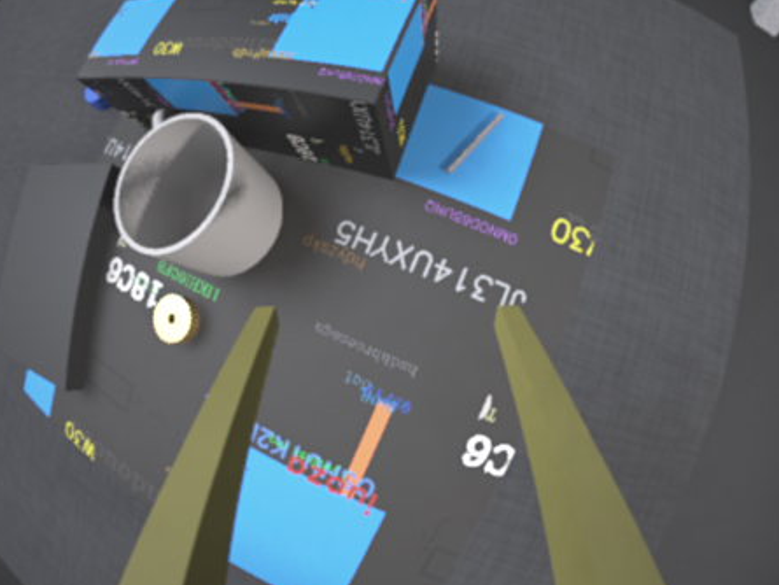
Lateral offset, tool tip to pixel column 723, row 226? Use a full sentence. The lateral shift required before the jaws line up with pixel column 723, row 226 is 26.5 centimetres to the right.
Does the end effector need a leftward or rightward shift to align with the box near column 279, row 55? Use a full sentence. With the gripper as reference, the box near column 279, row 55 sits to the left.
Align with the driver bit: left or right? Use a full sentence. To grasp the driver bit, the jaws have to slide right.
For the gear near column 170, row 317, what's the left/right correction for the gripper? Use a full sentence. To line the gripper up with the gear near column 170, row 317, it needs to move 15.8 centimetres to the left.
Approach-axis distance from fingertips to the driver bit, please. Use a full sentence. In the pointing direction, the distance still to close between the jaws and the driver bit is 17.2 centimetres.
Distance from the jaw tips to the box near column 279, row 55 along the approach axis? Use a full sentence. Depth-wise, along the approach, the box near column 279, row 55 lies in front of the fingers by 12.1 centimetres.
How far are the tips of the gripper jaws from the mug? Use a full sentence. From the end effector fingertips to the mug it is 22.8 centimetres.
